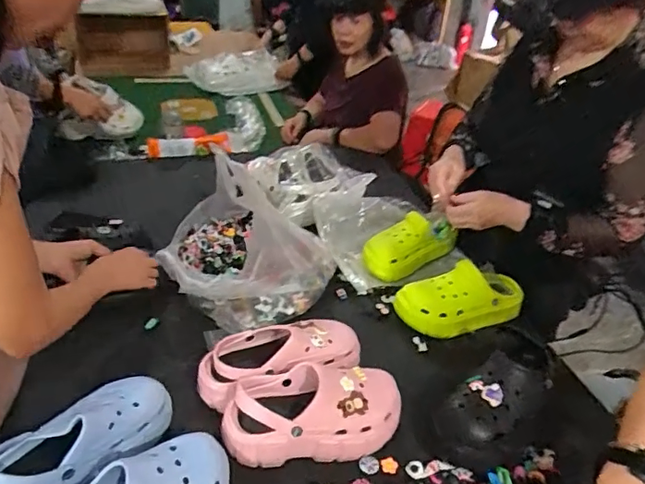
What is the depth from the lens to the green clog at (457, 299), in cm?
99.9
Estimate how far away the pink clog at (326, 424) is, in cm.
74.9
